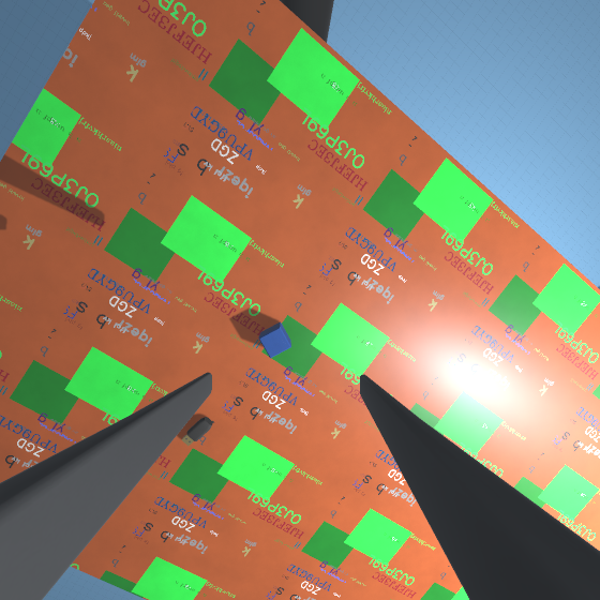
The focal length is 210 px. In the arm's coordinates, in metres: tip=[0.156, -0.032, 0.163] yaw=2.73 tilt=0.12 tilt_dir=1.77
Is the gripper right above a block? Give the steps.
Block: pixel (274, 340)
Spot straight below the gripper: (285, 325)
Gap right in the picture ≈ -0.012 m
Gap up in the picture ≈ -0.011 m
Picture right, in the arm's axes = (cos(yaw), sin(yaw)) = (cos(2.73), sin(2.73)) = (-0.916, 0.400)
Picture up, in the arm's axes = (-sin(yaw), cos(yaw)) = (-0.400, -0.916)
Move = gap right × picture right + gap up × picture up = -0.012 × (-0.916, 0.400) + (-0.011) × (-0.400, -0.916) = (0.015, 0.005) m
Goal = tip + move = (0.156, -0.032) + (0.015, 0.005) = (0.171, -0.027) m
Length of the move = √(0.015² + 0.005²) = 0.016 m
Lined up (within 0.02 m)? 0.016 < 0.02, so yes
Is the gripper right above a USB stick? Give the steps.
USB stick: pixel (197, 431)
Spot straight below the gripper: (285, 325)
Gap right in the picture ≈ -0.110 m
Gap up in the picture ≈ -0.131 m
Picture right, in the arm's axes = (cos(yaw), sin(yaw)) = (cos(2.73), sin(2.73)) = (-0.916, 0.400)
Picture up, in the arm's axes = (-sin(yaw), cos(yaw)) = (-0.400, -0.916)
Move = gap right × picture right + gap up × picture up = -0.110 × (-0.916, 0.400) + (-0.131) × (-0.400, -0.916) = (0.153, 0.076) m
Goal = tip + move = (0.156, -0.032) + (0.153, 0.076) = (0.309, 0.044) m
Length of the move = √(0.153² + 0.076²) = 0.171 m
Lined up (within 0.02 m)? 0.171 ≥ 0.02, so no
